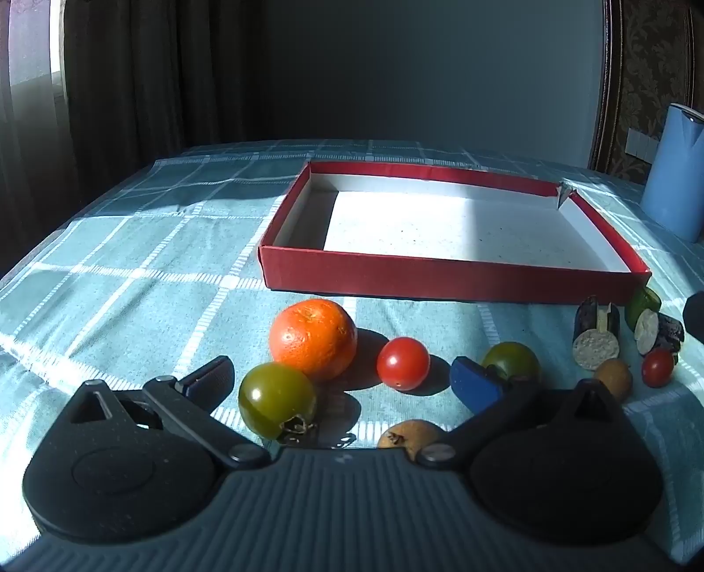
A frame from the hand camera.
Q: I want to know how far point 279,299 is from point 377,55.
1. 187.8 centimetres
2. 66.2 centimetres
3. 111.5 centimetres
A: 3
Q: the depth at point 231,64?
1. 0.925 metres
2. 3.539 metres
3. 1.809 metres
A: 1
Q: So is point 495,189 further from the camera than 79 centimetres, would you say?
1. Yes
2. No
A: 2
